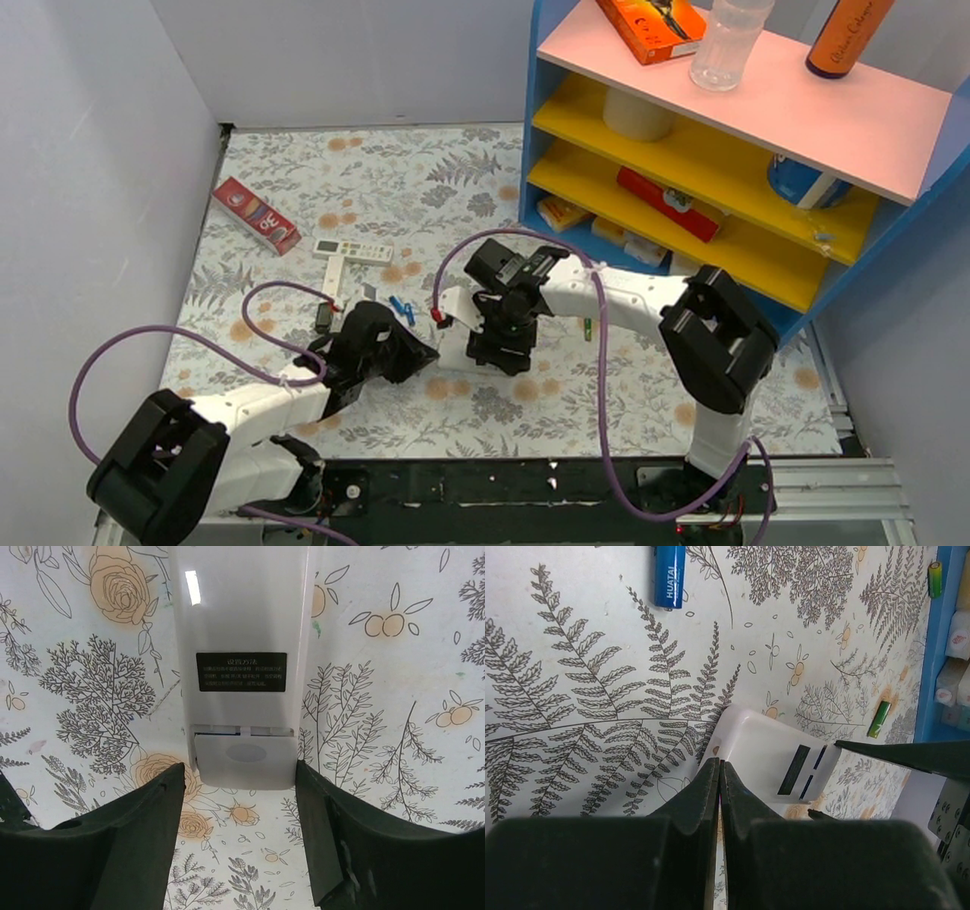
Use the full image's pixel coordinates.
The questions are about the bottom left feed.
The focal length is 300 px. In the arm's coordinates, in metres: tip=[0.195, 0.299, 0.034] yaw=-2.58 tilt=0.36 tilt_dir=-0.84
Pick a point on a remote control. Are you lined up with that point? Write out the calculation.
Remote control: pixel (241, 629)
Spot straight below the gripper: (239, 769)
Error right in the picture ≈ 0.001 m
Error up in the picture ≈ 0.068 m
Picture right, in the arm's axes = (cos(yaw), sin(yaw)) = (cos(-2.58), sin(-2.58)) = (-0.846, -0.533)
Picture up, in the arm's axes = (-sin(yaw), cos(yaw)) = (0.533, -0.846)
Move = error right · picture right + error up · picture up = 0.001 · (-0.846, -0.533) + 0.068 · (0.533, -0.846) = (0.035, -0.058) m
New position = tip + move = (0.195, 0.299) + (0.035, -0.058) = (0.230, 0.241) m
Length of the move = √(0.035² + (-0.058)²) = 0.068 m
Lined up (within 0.02 m)? 0.068 ≥ 0.02, so no
